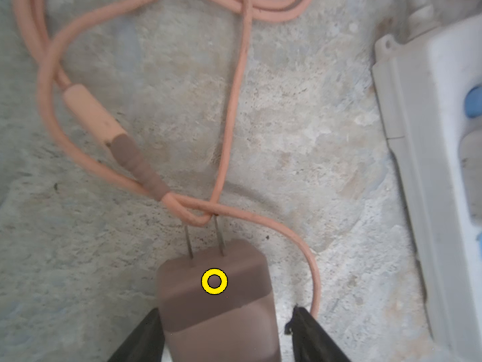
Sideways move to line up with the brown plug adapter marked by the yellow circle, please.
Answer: left 0.5cm
